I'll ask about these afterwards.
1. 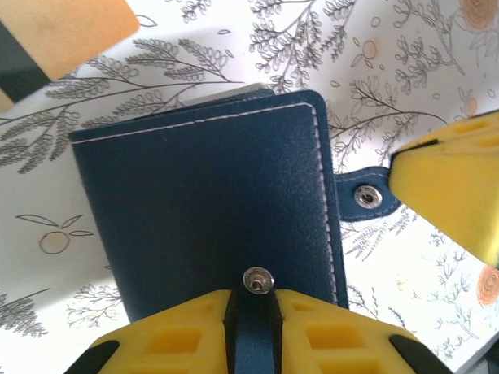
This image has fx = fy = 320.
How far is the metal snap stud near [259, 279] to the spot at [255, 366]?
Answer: 3.1 cm
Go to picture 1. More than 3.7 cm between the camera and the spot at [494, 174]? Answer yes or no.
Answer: yes
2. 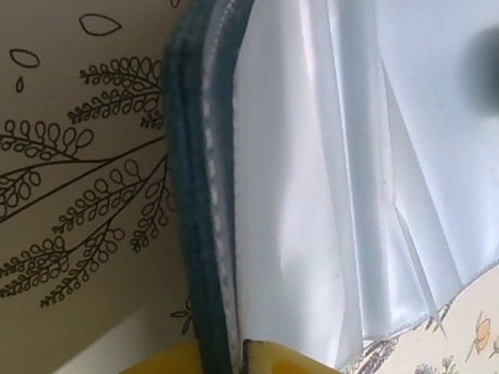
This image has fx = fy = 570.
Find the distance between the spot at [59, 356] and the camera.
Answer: 9.7 cm
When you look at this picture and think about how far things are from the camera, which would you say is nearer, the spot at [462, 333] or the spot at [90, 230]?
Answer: the spot at [90, 230]
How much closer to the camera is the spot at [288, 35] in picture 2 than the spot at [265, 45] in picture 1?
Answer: 2.5 cm
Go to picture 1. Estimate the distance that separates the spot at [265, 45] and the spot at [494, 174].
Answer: 9.3 cm
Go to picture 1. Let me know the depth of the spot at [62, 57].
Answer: 9.9 cm
